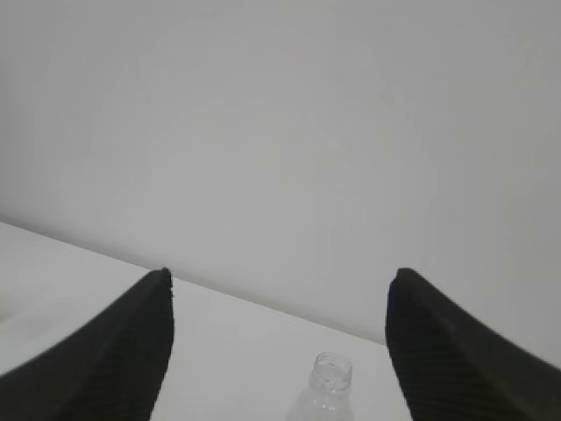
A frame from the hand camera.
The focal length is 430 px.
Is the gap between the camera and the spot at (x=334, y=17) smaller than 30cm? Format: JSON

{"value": false}

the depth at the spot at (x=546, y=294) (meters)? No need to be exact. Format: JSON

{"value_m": 0.57}

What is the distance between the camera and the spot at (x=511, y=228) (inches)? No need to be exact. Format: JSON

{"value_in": 22}

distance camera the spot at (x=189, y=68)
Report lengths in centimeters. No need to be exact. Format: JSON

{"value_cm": 64}

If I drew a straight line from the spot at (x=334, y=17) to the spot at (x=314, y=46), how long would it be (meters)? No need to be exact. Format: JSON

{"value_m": 0.04}

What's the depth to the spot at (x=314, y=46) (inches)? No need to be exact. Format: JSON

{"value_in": 22}

